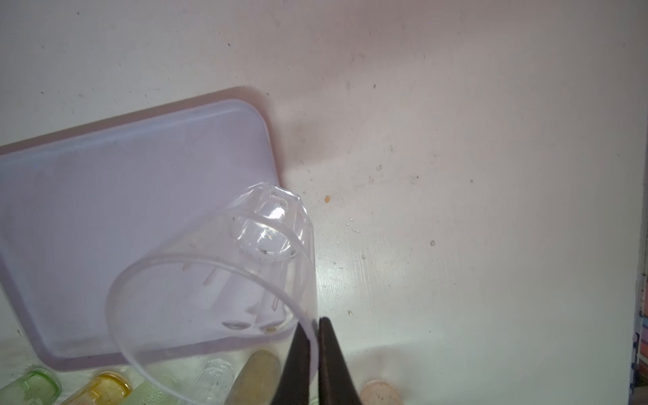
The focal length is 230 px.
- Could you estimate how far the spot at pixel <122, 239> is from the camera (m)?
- 0.275 meters.
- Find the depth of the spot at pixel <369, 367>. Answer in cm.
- 29.6 centimeters.
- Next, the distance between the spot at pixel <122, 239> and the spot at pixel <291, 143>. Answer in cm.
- 23.4 centimeters.
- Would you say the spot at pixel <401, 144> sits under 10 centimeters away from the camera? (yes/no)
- No.
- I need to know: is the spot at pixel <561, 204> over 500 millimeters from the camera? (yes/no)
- No.
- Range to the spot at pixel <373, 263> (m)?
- 0.266 meters.
